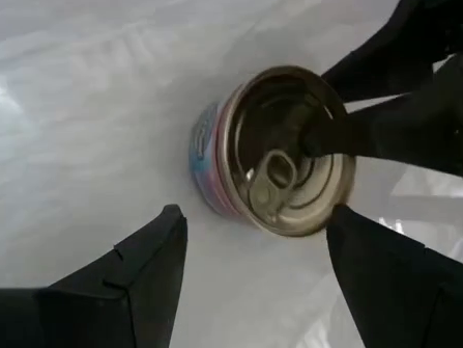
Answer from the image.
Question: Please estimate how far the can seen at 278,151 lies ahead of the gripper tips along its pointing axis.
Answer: 6.3 cm

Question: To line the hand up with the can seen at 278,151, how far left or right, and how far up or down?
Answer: 1.7 cm right, then 0.4 cm up

